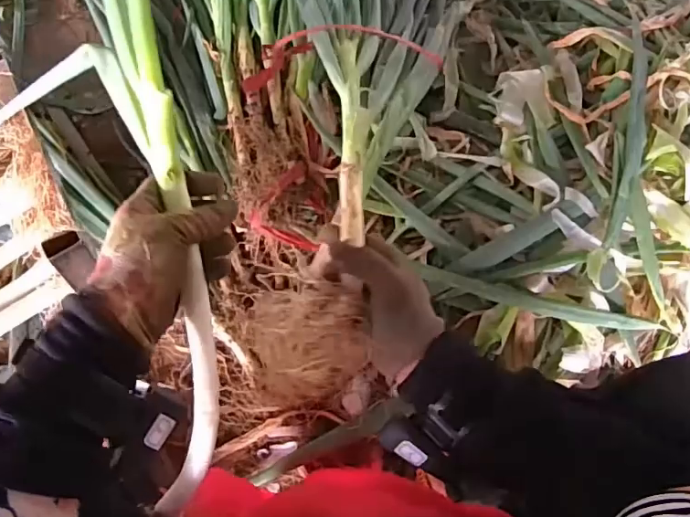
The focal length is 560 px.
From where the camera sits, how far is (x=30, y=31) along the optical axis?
0.912 metres

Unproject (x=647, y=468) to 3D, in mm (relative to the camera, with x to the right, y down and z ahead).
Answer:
(254, 189, 407)

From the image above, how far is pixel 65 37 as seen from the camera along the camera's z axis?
0.914m

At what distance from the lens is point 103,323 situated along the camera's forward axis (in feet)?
1.023

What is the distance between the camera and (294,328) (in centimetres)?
44.9

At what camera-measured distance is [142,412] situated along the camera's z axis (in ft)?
1.121

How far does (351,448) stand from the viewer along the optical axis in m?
0.765

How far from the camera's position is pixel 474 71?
0.980m

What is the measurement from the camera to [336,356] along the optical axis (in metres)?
0.453

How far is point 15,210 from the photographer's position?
1.943 ft
